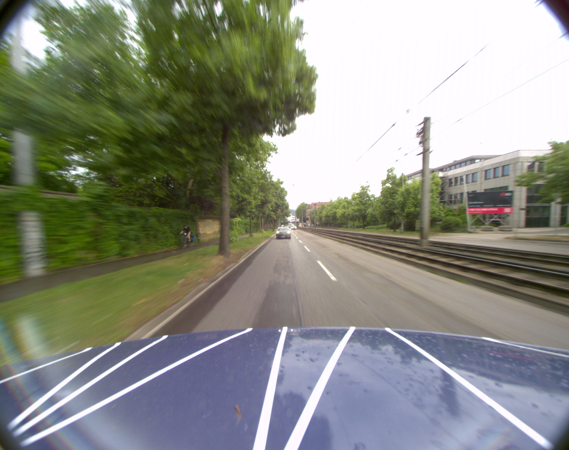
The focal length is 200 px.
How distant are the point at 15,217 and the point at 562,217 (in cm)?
5404

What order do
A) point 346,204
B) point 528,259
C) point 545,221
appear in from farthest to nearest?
point 346,204, point 545,221, point 528,259

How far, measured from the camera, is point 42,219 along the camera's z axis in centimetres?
640

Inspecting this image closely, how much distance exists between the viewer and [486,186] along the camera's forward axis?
33847 mm

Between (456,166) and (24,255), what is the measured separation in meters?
59.5

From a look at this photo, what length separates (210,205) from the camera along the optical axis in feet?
83.6

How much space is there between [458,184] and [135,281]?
51.9 meters

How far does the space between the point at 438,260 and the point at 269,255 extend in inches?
315

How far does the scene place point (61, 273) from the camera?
6.57 metres

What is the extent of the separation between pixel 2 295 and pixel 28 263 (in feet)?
3.89

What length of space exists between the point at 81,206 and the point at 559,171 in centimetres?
2705

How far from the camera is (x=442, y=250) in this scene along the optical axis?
35.7 ft

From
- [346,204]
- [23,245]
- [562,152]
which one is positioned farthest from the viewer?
[346,204]

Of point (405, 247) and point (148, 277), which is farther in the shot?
point (405, 247)

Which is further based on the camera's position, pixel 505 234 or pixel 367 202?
pixel 367 202

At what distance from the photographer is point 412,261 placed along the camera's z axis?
8.50 m

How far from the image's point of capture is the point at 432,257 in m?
9.25

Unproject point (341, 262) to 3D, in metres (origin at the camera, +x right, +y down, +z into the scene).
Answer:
(2.43, 1.51, 8.63)

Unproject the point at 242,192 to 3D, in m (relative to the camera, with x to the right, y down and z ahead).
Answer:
(-3.36, -2.72, 15.64)

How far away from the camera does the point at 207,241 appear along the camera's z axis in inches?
762

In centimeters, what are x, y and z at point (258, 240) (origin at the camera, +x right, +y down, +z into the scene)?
(-253, 124, 1877)

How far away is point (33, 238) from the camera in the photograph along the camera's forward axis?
582 centimetres

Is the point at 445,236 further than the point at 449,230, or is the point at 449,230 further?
the point at 449,230
